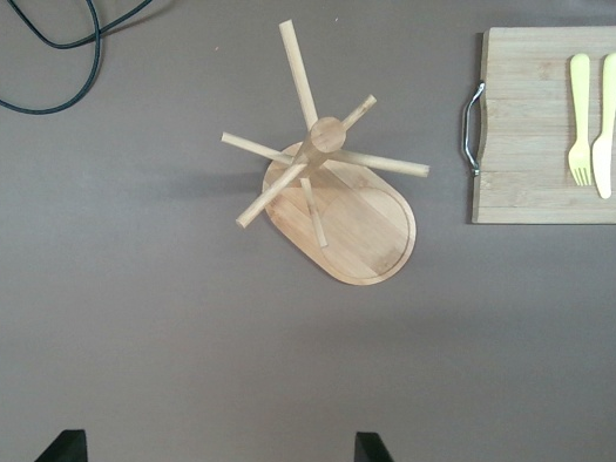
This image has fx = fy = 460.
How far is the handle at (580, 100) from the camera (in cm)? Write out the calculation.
Real size ≈ 10.2 cm
Opposite edges: (580, 53), (580, 138)
Apparent size = 138 - 53 = 85 px
Distance = focal length · real size / apparent size = 460 · 10.2 / 85 = 55.2 cm
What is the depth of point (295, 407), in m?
0.638
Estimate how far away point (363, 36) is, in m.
0.575
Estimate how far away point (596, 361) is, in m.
0.622
